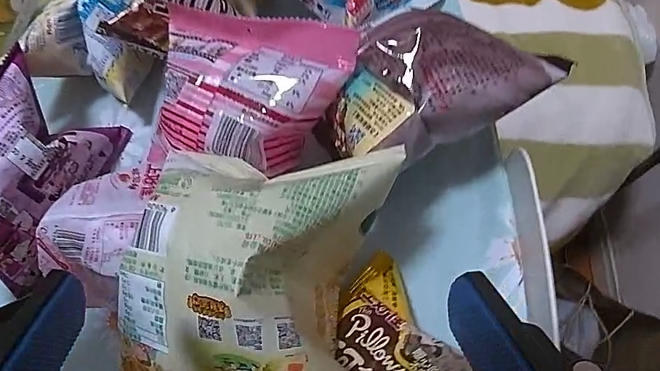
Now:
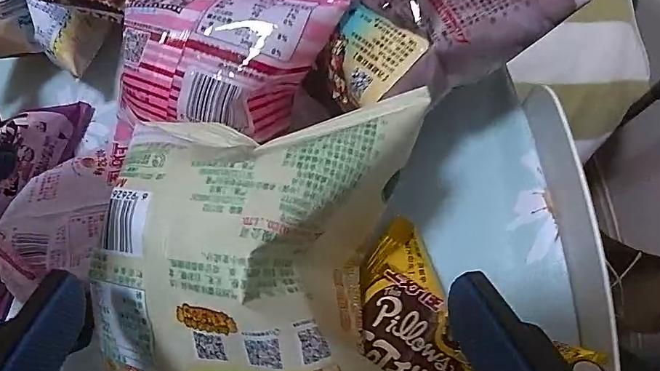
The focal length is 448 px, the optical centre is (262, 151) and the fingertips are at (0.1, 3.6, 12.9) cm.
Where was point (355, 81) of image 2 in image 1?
[351, 134]
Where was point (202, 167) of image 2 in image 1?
[219, 192]
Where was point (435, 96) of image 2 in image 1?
[414, 153]
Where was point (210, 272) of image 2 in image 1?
[216, 270]
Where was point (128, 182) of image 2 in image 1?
[160, 197]
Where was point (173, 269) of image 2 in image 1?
[188, 266]
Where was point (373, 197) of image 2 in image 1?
[352, 230]
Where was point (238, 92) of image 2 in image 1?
[255, 134]
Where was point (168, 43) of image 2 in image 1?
[202, 86]
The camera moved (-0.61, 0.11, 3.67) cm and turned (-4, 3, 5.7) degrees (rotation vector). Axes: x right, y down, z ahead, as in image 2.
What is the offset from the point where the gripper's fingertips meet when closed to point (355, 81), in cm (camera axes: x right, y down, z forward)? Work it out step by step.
Same point in image 1: (351, 134)
Lens distortion: small
Without the rotation = (351, 134) rotated by (4, -3, -5.7) degrees = (324, 95)
Shift in x = 324 - 355 = -31 px
Pixels from centre = 324 - 262 = 62 px
Depth = (focal length × move right - pixels from centre × move ahead) / shift = (448 × (-0.61) - 62 × 3.67) / (-31) = (-273.28 - 227.54) / (-31) = -500.82 / (-31) = 16.2 cm
Right of the camera = (x - centre x) × depth / focal length = (355 - 262) × 16.2 / 448 = 3.4 cm
Down from the camera = (y - centre y) × depth / focal length = (81 - 151) × 16.2 / 448 = -2.5 cm
Offset = (right, down, depth) - fingertips = (3.4, -2.5, 16.2) - (0.1, 3.6, 12.9) = (3.3, -6.1, 3.3) cm
Between the fingers? no
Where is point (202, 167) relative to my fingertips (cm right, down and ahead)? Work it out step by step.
Same point in image 1: (219, 192)
Lens distortion: small
Without the rotation = (219, 192) rotated by (4, -3, -5.7) degrees = (198, 166)
Shift in x = 198 - 202 = -4 px, too small to triangulate
Depth ≈ 12.2 cm
Right of the camera = (x - centre x) × depth / focal length = (202 - 262) × 12.2 / 448 = -1.6 cm
Down from the camera = (y - centre y) × depth / focal length = (167 - 151) × 12.2 / 448 = 0.4 cm
Offset = (right, down, depth) - fingertips = (-1.6, 0.4, 12.2) - (0.1, 3.6, 12.9) = (-1.7, -3.2, -0.7) cm
Between the fingers? no
